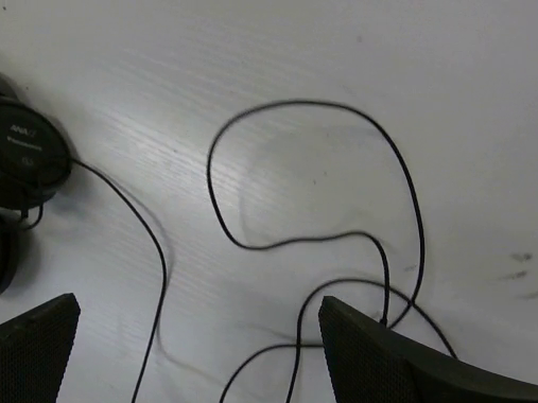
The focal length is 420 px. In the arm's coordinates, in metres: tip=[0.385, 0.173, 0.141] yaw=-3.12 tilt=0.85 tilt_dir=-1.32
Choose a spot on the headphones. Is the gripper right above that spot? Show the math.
Headphones: at (11, 156)
Spot straight below the gripper: (255, 271)
Error right in the image ≈ -0.142 m
Error up in the image ≈ 0.072 m
Image right, in the arm's axes = (cos(yaw), sin(yaw)) = (cos(-3.12), sin(-3.12)) = (-1.000, -0.022)
Image up, in the arm's axes = (-sin(yaw), cos(yaw)) = (0.022, -1.000)
Move = error right * image right + error up * image up = -0.142 * (-1.000, -0.022) + 0.072 * (0.022, -1.000) = (0.144, -0.069) m
New position = tip + move = (0.385, 0.173) + (0.144, -0.069) = (0.529, 0.104) m
Distance to move = sqrt(0.144^2 + (-0.069)^2) = 0.160 m
Lined up (within 0.02 m)? 0.160 >= 0.02, so no
